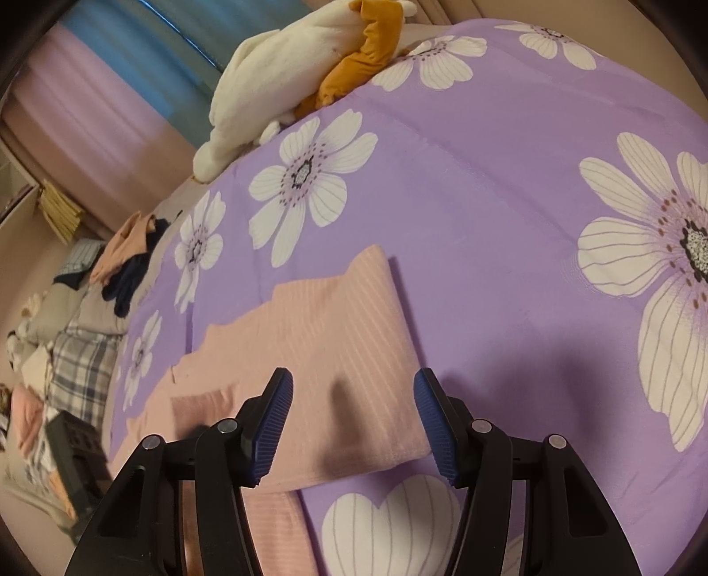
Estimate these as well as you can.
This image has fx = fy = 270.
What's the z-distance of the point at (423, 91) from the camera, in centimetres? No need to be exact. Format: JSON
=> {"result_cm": 29}
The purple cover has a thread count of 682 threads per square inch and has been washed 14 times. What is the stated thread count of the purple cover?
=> 682 threads per square inch
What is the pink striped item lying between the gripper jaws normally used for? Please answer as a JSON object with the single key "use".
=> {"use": "being worn as clothing"}
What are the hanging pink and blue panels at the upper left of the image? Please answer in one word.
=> Curtains
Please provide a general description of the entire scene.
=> A pink striped garment lies on a purple cover printed with large white flowers, with the two black jaws of a gripper in the foreground. A white and orange soft object rests at the far edge of the cover. Fabric hangs in the upper left, and assorted clothes and textiles are piled along the left side.
